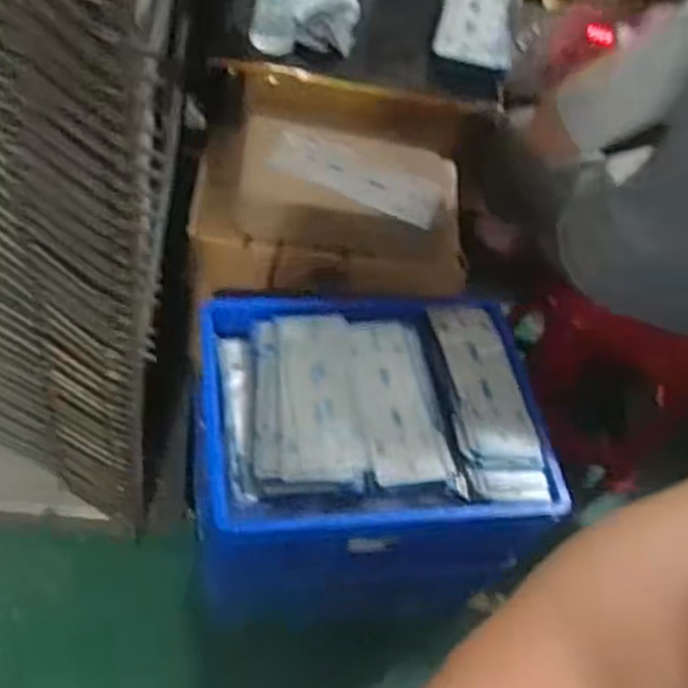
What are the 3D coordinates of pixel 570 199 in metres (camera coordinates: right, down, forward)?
(0.364, -0.236, 1.339)

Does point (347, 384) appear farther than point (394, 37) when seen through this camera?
No

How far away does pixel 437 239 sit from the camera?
1260 millimetres

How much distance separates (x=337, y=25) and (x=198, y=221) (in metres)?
0.38

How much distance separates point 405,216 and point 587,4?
56.7 cm

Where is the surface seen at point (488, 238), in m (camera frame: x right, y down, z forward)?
(0.305, -0.228, 1.749)

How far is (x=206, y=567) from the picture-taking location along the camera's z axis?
4.085 ft

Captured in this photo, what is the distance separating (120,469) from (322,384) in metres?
0.32

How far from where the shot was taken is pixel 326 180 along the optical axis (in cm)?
122.8

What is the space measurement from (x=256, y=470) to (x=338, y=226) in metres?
0.41

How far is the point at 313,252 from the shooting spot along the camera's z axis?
49.12 inches

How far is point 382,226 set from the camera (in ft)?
4.07

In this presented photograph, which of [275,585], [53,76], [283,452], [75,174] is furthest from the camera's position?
[275,585]

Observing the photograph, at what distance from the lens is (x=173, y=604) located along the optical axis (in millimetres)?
1369

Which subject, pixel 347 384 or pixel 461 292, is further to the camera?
pixel 461 292

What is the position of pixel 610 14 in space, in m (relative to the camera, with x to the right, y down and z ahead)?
(0.448, -0.564, 1.407)

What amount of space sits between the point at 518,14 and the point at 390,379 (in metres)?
0.74

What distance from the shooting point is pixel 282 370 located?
1.17m

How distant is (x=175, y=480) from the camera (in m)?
1.39

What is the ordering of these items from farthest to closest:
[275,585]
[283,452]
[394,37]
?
[394,37] → [275,585] → [283,452]

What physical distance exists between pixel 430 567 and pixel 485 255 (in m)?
0.81

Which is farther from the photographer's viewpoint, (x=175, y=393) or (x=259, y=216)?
(x=175, y=393)

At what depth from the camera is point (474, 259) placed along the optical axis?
1784mm
